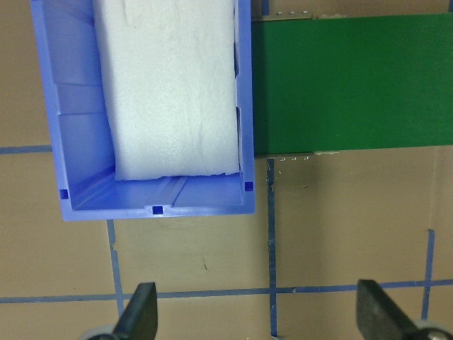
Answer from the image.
the white foam @ (165,49) forward distance from tips along the tool axis ... 0.267 m
in-plane offset from the gripper axis to the white foam @ (165,49) ... 0.092 m left, then 0.179 m up
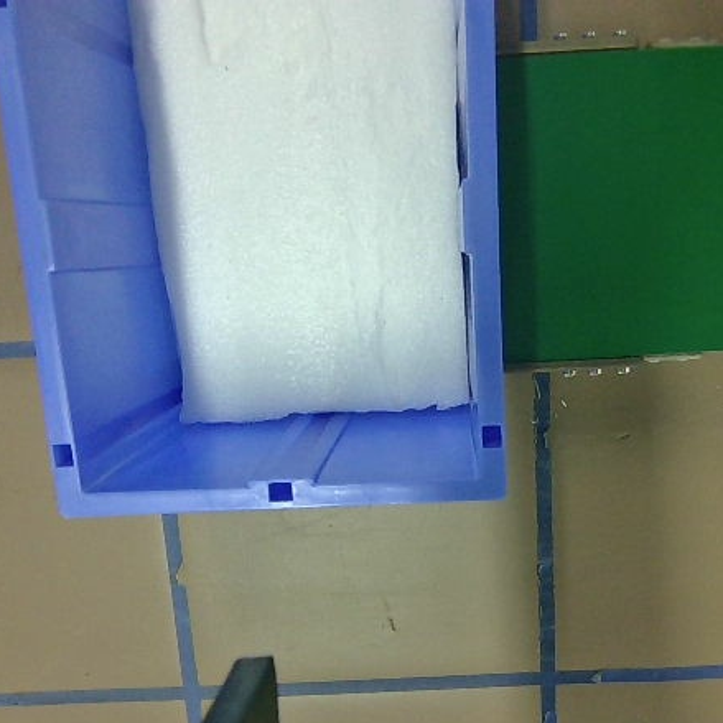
the white foam @ (298,116) forward distance from tips along the tool axis ... 0.269 m
in-plane offset from the gripper axis to the white foam @ (298,116) ... 0.092 m left, then 0.179 m up
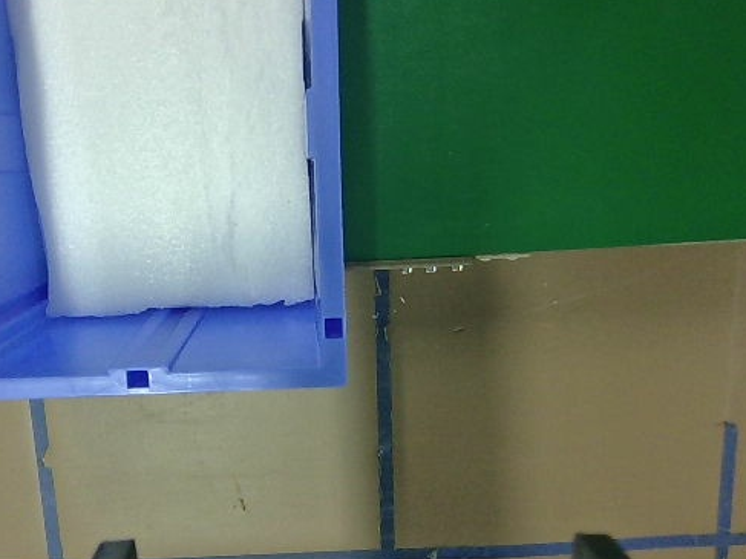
the white foam @ (158,40) forward distance from tips along the tool axis ... 0.271 m
in-plane offset from the gripper axis to the white foam @ (158,40) ... 0.093 m left, then 0.178 m up
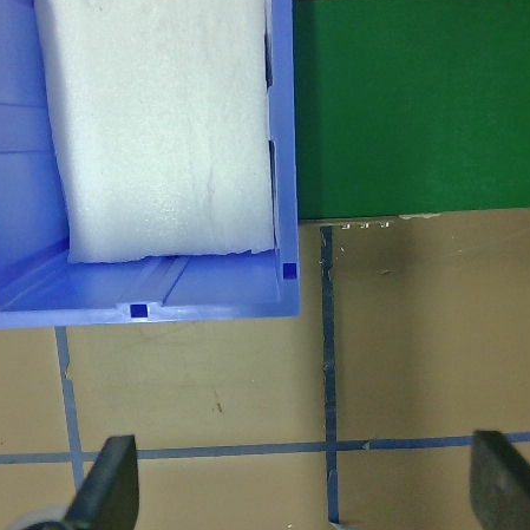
the white foam @ (152,47) forward distance from tips along the tool axis ... 0.270 m
in-plane offset from the gripper axis to the white foam @ (152,47) ... 0.092 m left, then 0.179 m up
